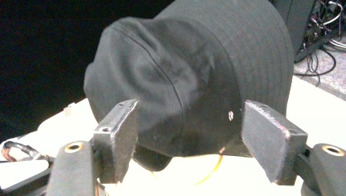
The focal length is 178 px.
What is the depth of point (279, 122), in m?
0.07
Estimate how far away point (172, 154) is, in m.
0.15
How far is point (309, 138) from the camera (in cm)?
31.1
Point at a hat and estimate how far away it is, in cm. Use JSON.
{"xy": [191, 77], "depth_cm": 14.6}
